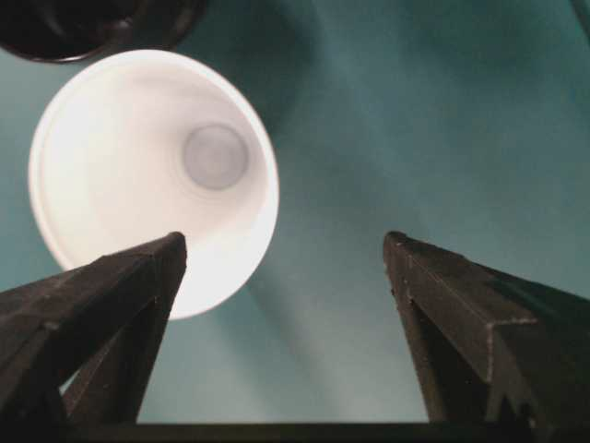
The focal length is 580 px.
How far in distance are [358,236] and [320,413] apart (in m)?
0.087

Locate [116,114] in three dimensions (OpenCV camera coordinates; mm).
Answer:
(-67, -47, 201)

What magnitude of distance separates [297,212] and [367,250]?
0.111 feet

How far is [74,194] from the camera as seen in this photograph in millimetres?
196

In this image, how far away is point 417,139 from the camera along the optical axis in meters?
0.233

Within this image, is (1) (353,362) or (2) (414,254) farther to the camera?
(1) (353,362)

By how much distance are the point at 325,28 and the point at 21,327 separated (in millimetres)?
190

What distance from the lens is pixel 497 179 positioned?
23.4 centimetres

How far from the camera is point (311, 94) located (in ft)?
0.764

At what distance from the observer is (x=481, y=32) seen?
22.0 cm

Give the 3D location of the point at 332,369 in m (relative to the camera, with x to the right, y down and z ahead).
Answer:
(0.012, 0.055, 0.263)

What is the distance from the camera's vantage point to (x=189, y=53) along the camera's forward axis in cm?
23.4

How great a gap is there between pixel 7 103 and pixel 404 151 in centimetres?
17.1

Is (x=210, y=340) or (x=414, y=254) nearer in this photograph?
(x=414, y=254)

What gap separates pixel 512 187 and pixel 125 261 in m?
0.182

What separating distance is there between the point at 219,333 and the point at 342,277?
6.2 cm

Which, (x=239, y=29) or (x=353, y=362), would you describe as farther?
(x=353, y=362)

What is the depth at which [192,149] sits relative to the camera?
0.241m

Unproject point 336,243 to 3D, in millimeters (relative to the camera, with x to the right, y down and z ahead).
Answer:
(13, -2, 247)

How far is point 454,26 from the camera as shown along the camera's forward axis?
0.221 m

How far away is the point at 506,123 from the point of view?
0.748 ft

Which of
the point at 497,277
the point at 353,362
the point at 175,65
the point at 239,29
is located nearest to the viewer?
the point at 497,277

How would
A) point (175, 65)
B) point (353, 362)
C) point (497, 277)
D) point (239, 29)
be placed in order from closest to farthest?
point (497, 277) → point (175, 65) → point (239, 29) → point (353, 362)
